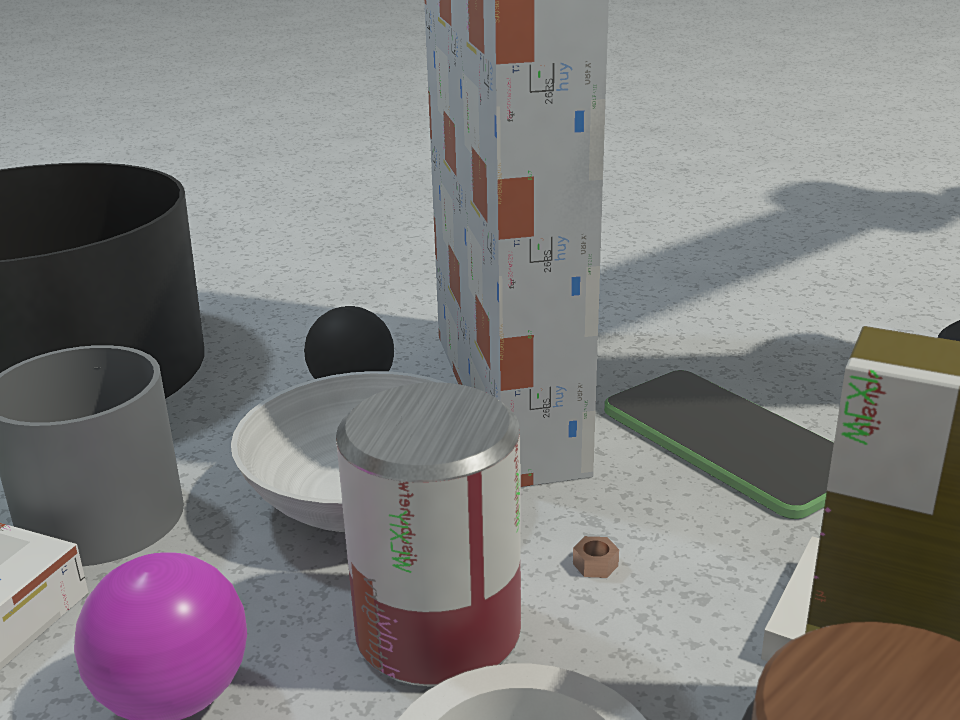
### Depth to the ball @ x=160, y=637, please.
392 mm

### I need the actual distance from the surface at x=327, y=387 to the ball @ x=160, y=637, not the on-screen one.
231 mm

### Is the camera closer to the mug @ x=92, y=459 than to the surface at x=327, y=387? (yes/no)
yes

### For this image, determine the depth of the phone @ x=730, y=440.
597 mm

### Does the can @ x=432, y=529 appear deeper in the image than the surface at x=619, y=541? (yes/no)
no

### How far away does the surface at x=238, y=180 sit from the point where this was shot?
1098 mm

